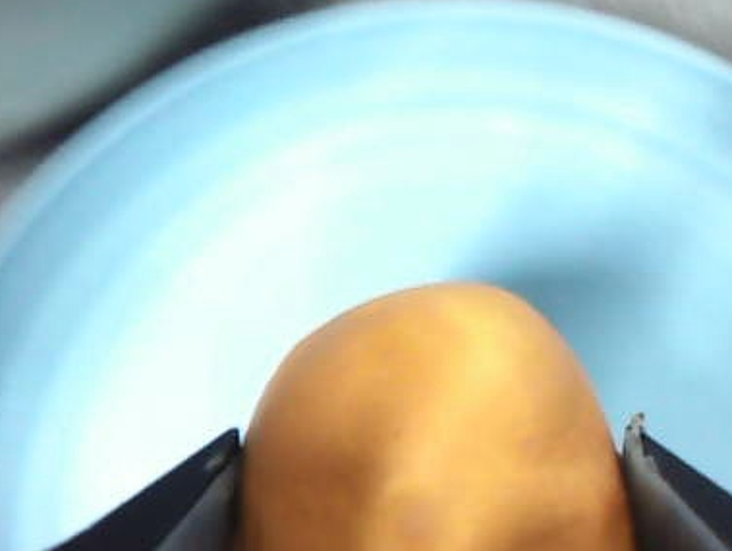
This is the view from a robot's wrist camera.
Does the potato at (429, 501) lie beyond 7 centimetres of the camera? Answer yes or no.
Yes
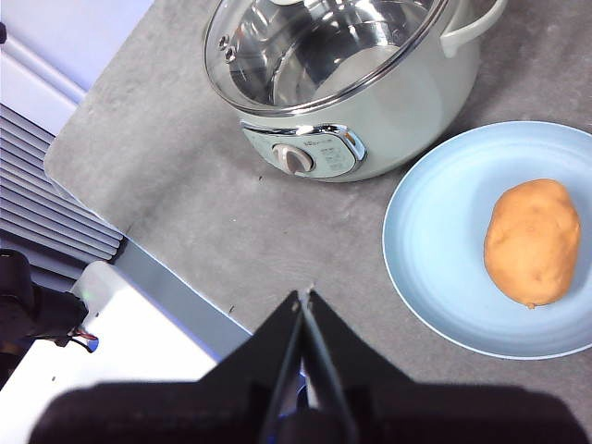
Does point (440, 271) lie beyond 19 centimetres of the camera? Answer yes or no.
Yes
